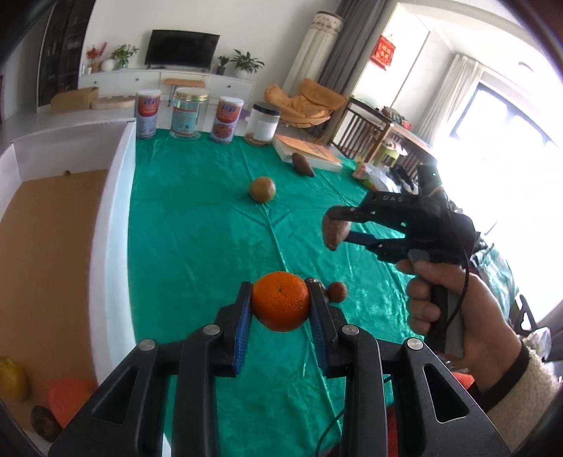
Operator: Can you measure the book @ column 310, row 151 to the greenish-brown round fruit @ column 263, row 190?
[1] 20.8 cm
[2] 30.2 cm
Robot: [2]
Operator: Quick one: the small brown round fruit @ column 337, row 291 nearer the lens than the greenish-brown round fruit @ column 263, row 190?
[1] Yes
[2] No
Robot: [1]
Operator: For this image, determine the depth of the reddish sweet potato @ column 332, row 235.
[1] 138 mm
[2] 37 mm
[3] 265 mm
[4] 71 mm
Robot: [3]
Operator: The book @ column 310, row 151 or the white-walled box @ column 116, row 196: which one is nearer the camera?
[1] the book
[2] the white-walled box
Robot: [2]
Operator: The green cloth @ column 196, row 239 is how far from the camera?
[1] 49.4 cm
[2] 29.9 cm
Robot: [2]
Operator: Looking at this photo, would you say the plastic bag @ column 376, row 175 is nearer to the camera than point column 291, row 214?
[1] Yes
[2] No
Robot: [2]
